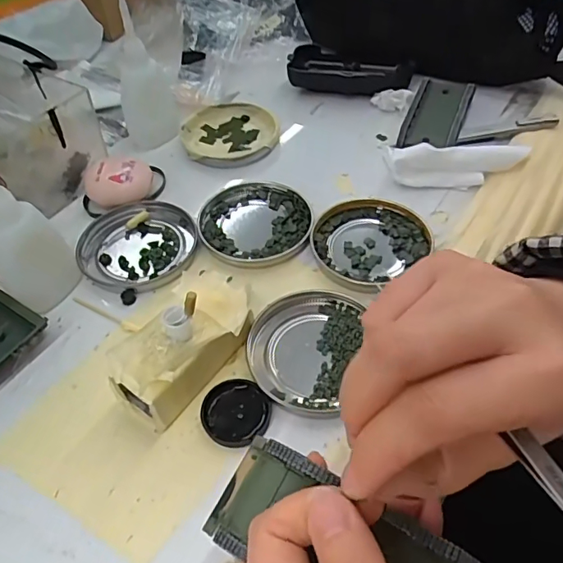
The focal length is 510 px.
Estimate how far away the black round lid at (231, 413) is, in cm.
26.8
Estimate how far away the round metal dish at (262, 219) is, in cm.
36.0
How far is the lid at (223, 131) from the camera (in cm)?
42.9
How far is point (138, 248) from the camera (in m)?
0.344
